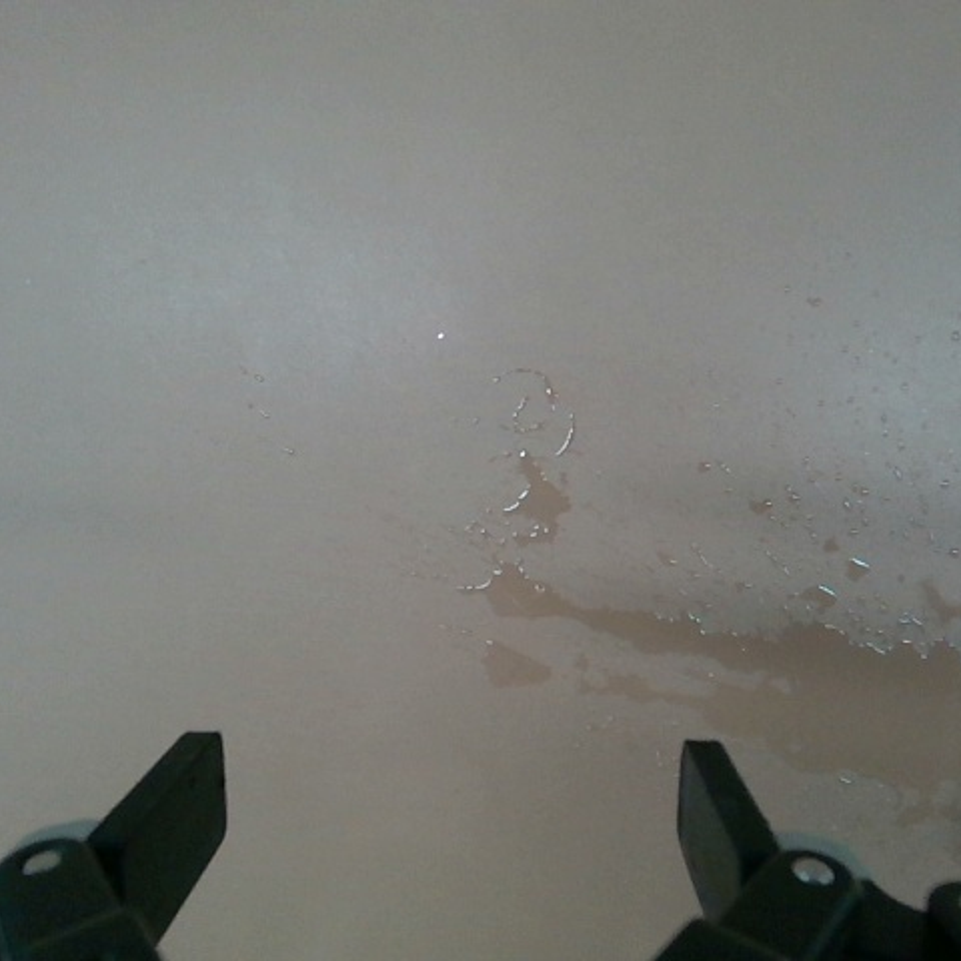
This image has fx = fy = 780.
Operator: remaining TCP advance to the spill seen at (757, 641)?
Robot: Roughly 39.5 cm ahead of the tips.
